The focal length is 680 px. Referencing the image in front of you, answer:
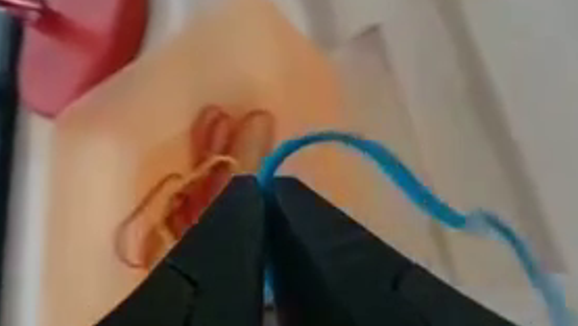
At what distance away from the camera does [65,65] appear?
0.523 metres

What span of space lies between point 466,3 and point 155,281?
0.306 meters

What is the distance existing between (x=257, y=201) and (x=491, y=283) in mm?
225

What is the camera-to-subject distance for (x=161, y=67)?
397 mm

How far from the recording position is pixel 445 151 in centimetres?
32.8

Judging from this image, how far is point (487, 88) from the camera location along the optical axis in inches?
12.78

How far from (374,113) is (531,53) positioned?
81 mm

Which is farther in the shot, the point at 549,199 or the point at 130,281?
the point at 130,281

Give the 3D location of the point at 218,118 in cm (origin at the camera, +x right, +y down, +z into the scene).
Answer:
(-4.5, -2.9, 42.4)

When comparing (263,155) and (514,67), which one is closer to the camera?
(514,67)

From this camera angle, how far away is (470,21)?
33.9 centimetres

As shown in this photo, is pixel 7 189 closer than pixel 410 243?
No

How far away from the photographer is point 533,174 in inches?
11.84

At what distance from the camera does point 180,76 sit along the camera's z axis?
40.5 cm

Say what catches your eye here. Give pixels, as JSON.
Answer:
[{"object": "blue rubber band", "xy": [372, 151]}]

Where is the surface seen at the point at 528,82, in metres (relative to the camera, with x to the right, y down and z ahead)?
(0.105, -0.037, 0.313)

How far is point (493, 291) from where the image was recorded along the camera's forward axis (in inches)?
11.72

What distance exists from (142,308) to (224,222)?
0.023 m
